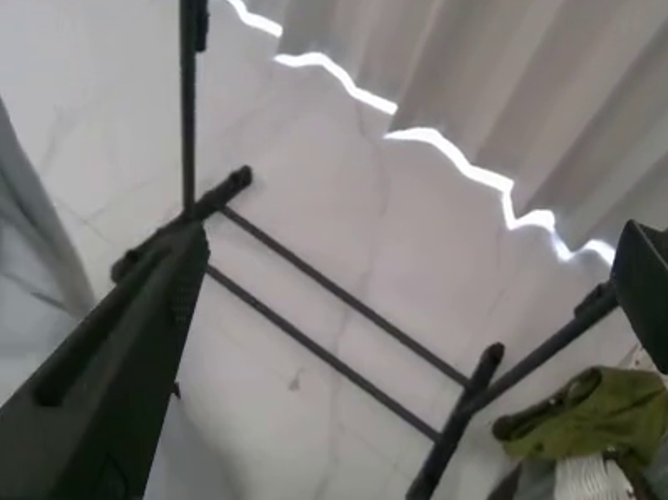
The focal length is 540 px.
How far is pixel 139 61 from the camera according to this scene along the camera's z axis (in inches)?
59.33

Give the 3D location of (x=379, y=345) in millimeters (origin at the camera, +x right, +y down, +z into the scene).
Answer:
(99, 205, 1162)

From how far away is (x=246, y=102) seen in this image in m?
1.509

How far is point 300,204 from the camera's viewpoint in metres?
1.348

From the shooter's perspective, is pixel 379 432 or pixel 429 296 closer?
pixel 379 432

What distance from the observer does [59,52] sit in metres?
1.465

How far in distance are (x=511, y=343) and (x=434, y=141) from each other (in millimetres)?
639

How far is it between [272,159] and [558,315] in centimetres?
82.9

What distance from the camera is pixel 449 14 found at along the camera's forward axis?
1.298 meters

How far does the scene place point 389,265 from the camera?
129.9cm

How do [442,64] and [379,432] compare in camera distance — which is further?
[442,64]

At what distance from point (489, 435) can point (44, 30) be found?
1516mm

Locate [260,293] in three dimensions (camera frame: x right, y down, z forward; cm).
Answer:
(-15.5, 9.3, 117.9)

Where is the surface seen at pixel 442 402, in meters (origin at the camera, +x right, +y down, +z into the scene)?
(0.229, 0.319, 1.121)

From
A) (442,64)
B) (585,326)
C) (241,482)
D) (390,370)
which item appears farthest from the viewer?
(442,64)

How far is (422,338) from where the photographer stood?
1.203 meters

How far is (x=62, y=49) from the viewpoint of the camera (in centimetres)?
147.5

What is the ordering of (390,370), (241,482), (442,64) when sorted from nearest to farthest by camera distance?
(241,482), (390,370), (442,64)

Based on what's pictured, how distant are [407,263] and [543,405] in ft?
2.028

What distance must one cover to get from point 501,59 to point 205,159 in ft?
2.531

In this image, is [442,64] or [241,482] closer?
[241,482]

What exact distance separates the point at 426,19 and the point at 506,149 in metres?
0.404

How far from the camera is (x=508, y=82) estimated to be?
133.3cm
